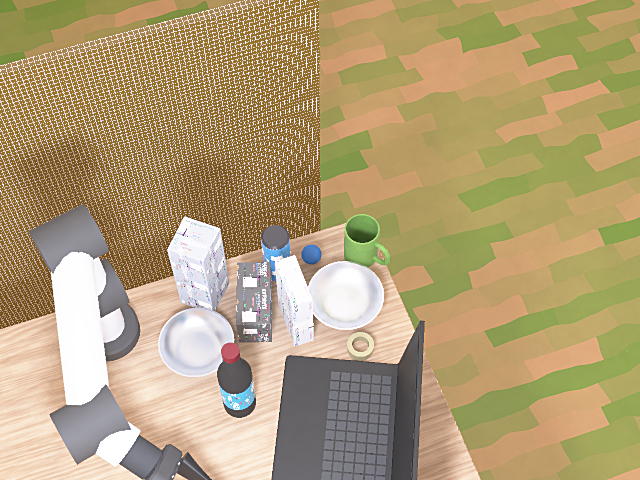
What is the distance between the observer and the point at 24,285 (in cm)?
248.6

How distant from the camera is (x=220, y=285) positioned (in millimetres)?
2004

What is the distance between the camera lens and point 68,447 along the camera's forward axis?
1618 mm

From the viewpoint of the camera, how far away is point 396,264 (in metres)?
2.903

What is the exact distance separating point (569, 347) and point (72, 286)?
1525 mm

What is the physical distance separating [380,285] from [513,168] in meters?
1.170

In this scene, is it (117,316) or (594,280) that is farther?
(594,280)

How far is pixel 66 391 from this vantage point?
5.463ft

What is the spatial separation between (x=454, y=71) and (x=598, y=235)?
688mm

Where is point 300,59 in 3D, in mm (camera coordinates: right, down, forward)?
(-39, -365, 2137)

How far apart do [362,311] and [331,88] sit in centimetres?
132.8

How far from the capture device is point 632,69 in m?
3.241

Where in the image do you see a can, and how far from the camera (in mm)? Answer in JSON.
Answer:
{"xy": [275, 246], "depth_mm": 1948}

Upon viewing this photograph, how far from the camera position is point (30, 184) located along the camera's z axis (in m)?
2.175

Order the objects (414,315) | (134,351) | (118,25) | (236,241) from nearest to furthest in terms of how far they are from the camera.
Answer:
(134,351) < (236,241) < (414,315) < (118,25)

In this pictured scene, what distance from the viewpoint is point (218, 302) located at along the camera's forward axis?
6.657ft

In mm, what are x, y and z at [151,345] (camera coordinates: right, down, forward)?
(-318, 199, 1995)

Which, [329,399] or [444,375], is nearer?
[329,399]

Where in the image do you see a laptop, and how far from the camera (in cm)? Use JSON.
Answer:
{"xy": [350, 418], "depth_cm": 190.7}
